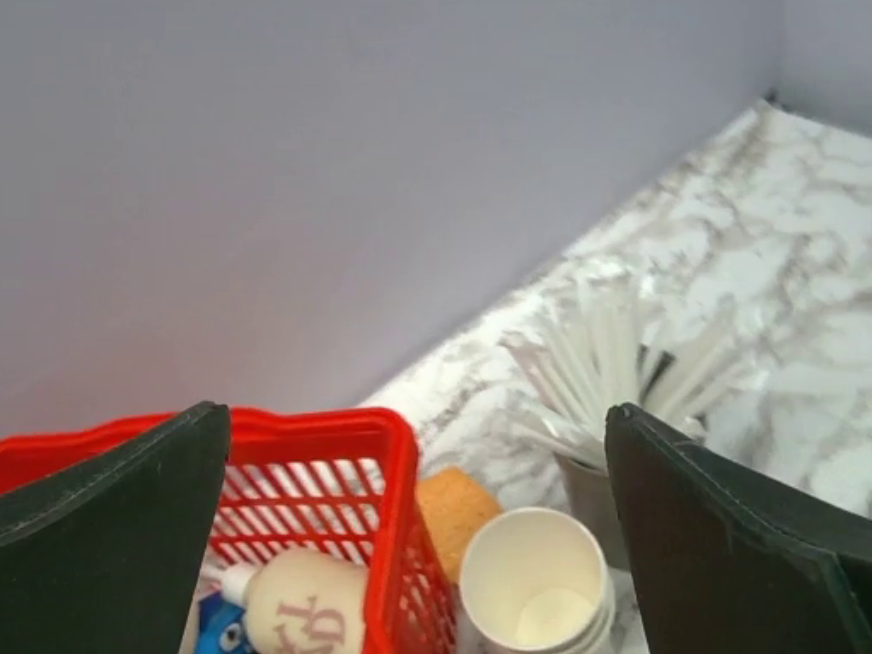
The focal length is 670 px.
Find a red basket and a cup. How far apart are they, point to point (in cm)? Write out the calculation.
Red basket: at (296, 504), depth ~ 45.0 cm
Cup: at (538, 601), depth ~ 47.9 cm
Gap in the image plane ~ 18.5 cm
Depth gap = 47.9 - 45.0 = 2.9 cm
Distance = sqrt(gap in the image plane**2 + depth gap**2) = sqrt(18.5**2 + 2.9**2) = 18.7 cm
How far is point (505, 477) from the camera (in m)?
0.610
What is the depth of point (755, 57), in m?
0.819
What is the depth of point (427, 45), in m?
0.553
